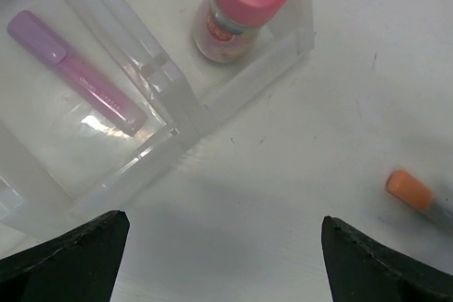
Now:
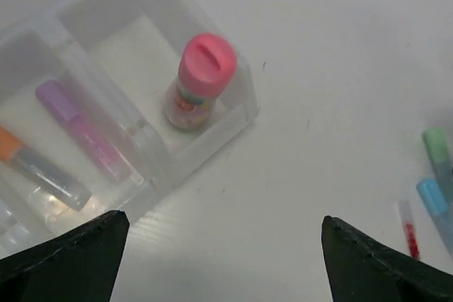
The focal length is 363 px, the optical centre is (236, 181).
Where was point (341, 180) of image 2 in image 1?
[407, 133]
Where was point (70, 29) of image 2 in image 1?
out of view
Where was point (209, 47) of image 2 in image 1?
out of view
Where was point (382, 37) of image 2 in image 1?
out of view
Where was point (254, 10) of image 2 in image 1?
out of view
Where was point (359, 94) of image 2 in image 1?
[447, 20]
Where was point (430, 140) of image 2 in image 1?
out of view
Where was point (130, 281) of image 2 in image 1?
[149, 242]
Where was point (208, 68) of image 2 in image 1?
out of view
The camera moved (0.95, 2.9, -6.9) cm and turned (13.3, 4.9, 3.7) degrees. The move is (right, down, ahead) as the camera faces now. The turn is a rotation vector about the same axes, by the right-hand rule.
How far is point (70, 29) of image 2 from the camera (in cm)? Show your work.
Same point in image 1: out of view, so can't triangulate
Depth by eye ≈ 32.0 cm
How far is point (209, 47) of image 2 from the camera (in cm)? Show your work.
Same point in image 1: out of view, so can't triangulate
Depth by eye ≈ 26.7 cm
